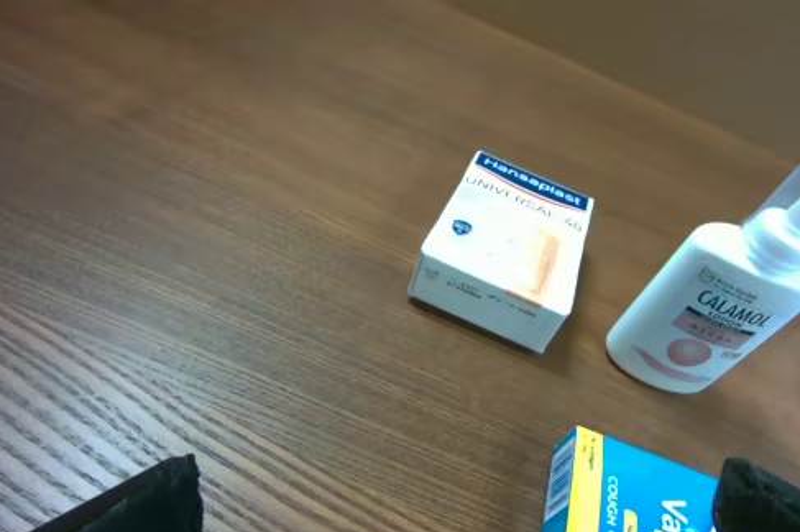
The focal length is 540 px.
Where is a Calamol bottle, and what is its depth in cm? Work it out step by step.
Location: (720, 291)
Edges: (704, 224), (785, 324)
Span in the image = √((785 - 704)² + (324 - 224)²) = 129 px
Physical span ≈ 6.0 cm
Depth = focal length · physical span / span in the image = 540 · 6.0 / 129 = 25.1 cm
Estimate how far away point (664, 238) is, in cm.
39.7
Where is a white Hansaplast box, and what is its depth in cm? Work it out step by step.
Location: (506, 248)
Edges: (437, 221), (577, 281)
Span in the image = √((577 - 437)² + (281 - 221)²) = 152 px
Physical span ≈ 7.9 cm
Depth = focal length · physical span / span in the image = 540 · 7.9 / 152 = 28.1 cm
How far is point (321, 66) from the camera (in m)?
0.424
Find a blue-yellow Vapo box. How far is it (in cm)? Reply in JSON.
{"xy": [633, 524], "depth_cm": 20.7}
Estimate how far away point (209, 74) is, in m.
0.375
